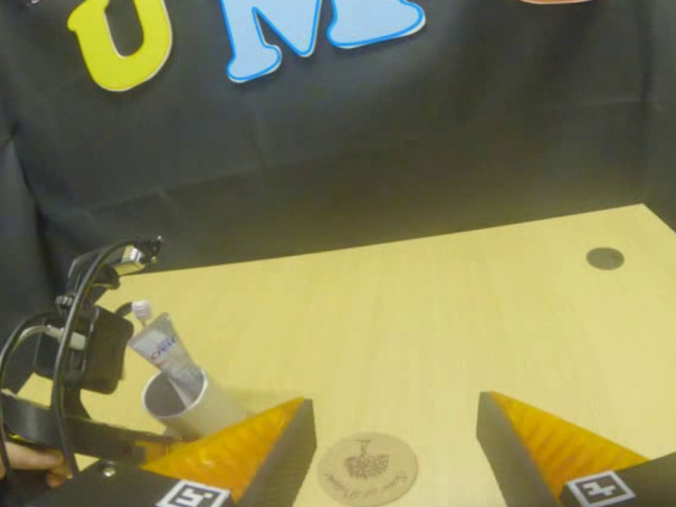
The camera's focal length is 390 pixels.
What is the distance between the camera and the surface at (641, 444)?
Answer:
21.8 cm.
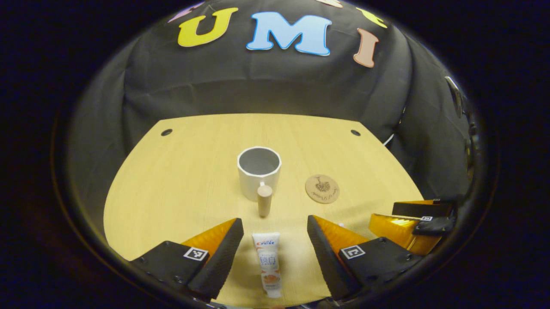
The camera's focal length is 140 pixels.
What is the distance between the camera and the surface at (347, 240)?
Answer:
8.0 cm.
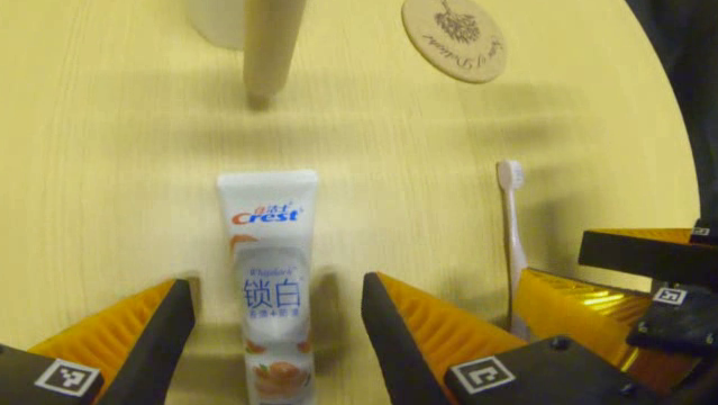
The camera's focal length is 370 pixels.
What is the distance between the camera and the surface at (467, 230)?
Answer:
21.7 cm.
